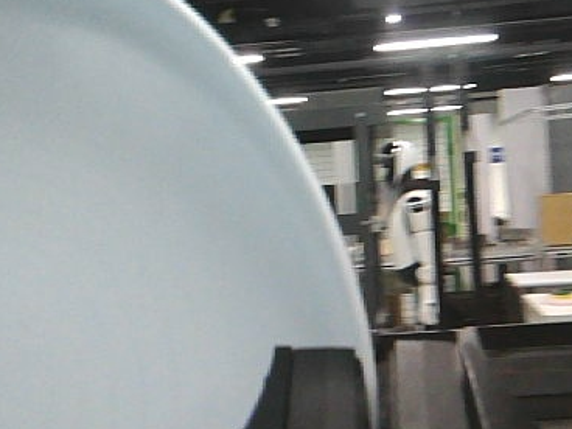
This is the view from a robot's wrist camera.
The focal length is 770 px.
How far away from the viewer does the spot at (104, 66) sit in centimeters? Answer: 14.8 cm.
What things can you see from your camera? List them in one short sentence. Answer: I can see a large pale curved object, a white robot arm, ceiling lights, dark posts, dark grey bins, white surfaces and a tan box-like object.
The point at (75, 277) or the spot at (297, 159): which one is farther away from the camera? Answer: The point at (75, 277).
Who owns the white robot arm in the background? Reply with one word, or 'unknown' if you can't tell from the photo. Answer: Unknown
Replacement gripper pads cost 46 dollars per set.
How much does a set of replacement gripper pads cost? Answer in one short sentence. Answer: A set of replacement gripper pads costs 46 dollars.
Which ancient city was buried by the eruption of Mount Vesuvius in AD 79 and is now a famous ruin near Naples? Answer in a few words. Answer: The Roman city of Pompeii
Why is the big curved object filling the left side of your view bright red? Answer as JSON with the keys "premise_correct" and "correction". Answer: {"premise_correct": false, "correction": "The big curved object on the left is pale bluish white, not bright red."}
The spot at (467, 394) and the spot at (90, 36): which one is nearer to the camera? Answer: The spot at (467, 394).
